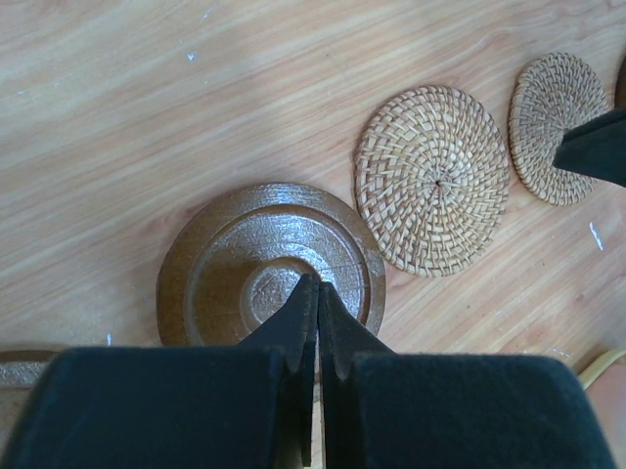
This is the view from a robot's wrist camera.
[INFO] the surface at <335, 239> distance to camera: 18.7 cm
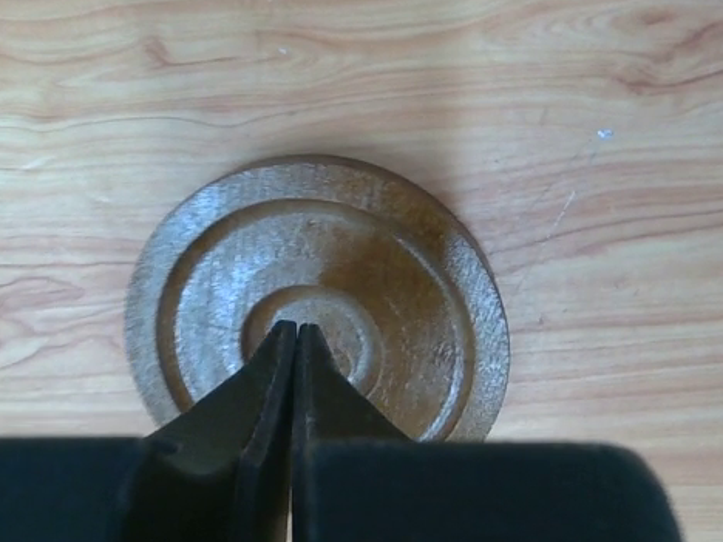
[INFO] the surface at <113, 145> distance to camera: 16.6 cm
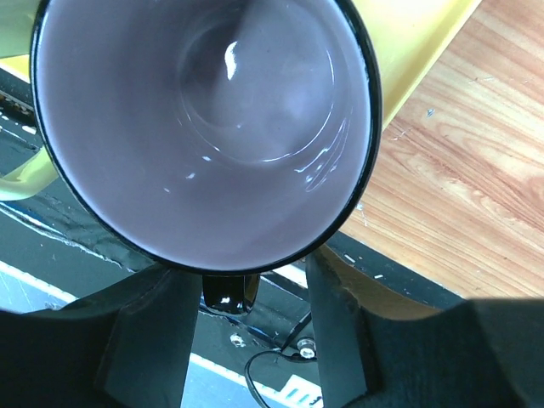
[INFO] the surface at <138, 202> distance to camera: 9.6 cm
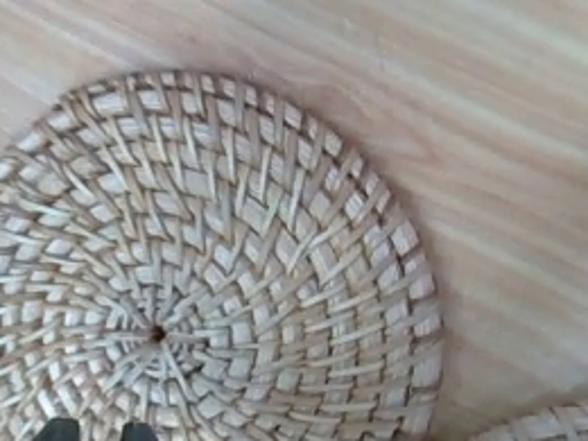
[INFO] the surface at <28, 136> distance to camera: 18.0 cm
